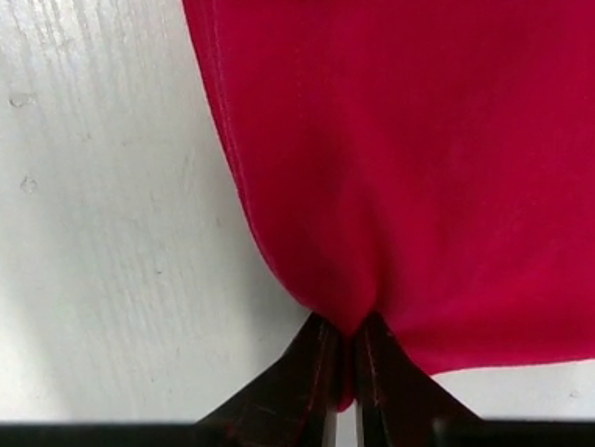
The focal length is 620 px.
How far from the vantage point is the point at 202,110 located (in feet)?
0.419

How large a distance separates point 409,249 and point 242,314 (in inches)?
1.70

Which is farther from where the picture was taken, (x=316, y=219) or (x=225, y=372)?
(x=225, y=372)

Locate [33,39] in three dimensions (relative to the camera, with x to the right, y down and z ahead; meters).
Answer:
(-0.050, -0.035, 0.120)

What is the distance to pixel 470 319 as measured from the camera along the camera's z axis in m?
0.147

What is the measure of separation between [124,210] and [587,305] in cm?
11.2

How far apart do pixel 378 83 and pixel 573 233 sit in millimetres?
58

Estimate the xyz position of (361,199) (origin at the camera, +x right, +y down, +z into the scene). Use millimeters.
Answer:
(14, -5, 130)

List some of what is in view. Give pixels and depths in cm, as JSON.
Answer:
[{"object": "red cloth", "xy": [555, 168], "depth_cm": 13.1}]

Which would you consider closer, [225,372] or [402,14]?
[402,14]

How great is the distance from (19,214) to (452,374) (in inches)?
4.36

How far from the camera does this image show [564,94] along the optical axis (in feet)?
0.411

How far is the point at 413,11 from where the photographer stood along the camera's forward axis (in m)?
0.118

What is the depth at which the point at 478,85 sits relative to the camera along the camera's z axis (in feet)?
0.405

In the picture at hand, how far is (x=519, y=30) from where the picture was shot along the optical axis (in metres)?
0.120

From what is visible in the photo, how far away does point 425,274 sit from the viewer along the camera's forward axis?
0.138m

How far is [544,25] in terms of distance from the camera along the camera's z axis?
120mm
